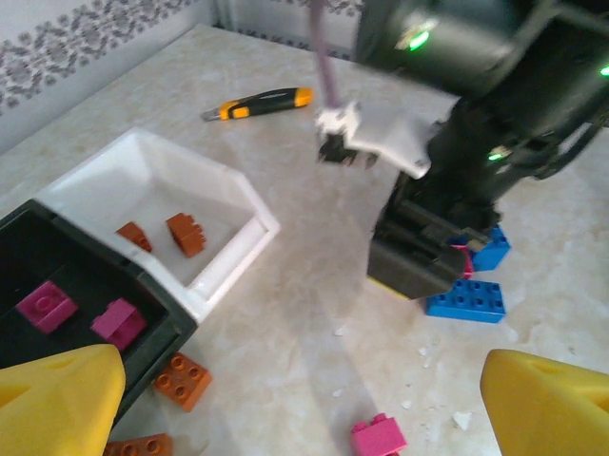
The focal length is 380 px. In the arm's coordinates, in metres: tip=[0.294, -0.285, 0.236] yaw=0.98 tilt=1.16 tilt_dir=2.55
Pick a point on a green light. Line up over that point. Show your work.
Green light: pixel (414, 40)
Spot straight below the gripper: below the image
Gap right in the image ≈ 0.045 m
Gap up in the image ≈ 0.122 m
Image right, in the arm's axes = (cos(yaw), sin(yaw)) = (cos(0.98), sin(0.98)) = (0.557, 0.830)
Image up, in the arm's axes = (-sin(yaw), cos(yaw)) = (-0.830, 0.557)
Move = gap right × image right + gap up × image up = 0.045 × (0.557, 0.830) + 0.122 × (-0.830, 0.557) = (-0.076, 0.105) m
New position = tip + move = (0.294, -0.285) + (-0.076, 0.105) = (0.218, -0.180) m
Distance to move = √((-0.076)² + 0.105²) = 0.130 m
Lined up already (within 0.02 m)? 0.130 ≥ 0.02, so no
